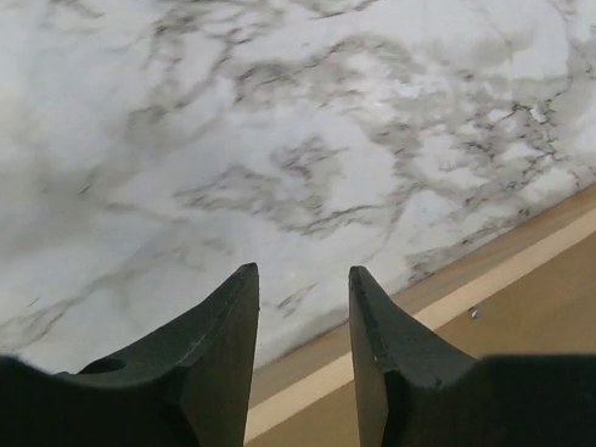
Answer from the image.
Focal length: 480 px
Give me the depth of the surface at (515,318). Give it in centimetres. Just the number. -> 26.8
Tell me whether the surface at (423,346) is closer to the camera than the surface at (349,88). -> Yes.
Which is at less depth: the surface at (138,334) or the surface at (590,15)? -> surface at (138,334)
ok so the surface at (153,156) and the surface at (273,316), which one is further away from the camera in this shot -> surface at (273,316)
